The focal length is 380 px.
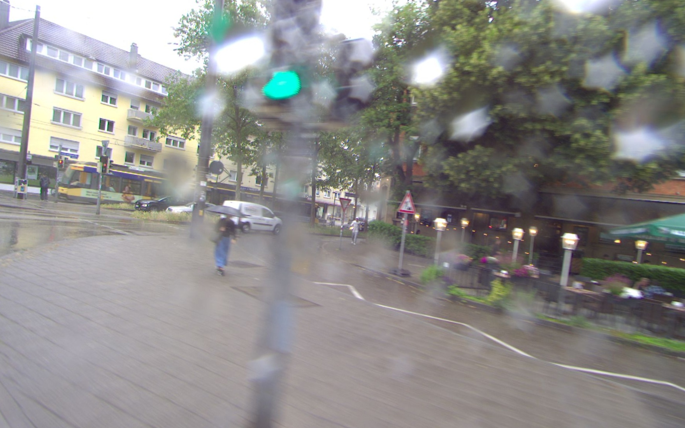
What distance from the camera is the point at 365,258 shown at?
61.1 ft

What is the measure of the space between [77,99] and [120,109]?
3909mm

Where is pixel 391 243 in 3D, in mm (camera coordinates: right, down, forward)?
(2574, 1516, 20240)

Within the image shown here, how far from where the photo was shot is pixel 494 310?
1032 centimetres

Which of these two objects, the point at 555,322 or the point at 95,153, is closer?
the point at 555,322

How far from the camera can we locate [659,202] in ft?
63.3

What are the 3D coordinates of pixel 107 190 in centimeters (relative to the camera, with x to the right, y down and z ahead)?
(-1916, -180, 3131)

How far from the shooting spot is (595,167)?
11702 mm

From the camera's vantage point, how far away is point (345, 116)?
2570mm

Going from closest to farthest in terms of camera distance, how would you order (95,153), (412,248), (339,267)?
(339,267), (412,248), (95,153)

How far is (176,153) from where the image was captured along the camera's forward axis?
4634cm

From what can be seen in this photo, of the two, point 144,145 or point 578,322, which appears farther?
point 144,145

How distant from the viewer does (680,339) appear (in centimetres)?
897

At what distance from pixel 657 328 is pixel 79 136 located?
46.1 meters

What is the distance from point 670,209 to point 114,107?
155ft

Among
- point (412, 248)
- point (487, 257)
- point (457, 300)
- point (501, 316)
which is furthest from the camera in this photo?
point (412, 248)

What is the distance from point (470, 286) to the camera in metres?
13.1

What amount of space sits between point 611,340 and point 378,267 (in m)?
8.49

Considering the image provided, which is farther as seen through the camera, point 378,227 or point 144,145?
point 144,145

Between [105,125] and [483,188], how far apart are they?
4070 centimetres

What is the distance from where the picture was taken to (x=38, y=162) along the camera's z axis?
119ft

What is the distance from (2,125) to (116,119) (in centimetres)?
940

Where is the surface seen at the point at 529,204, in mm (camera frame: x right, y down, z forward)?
(8384, -380, 17252)
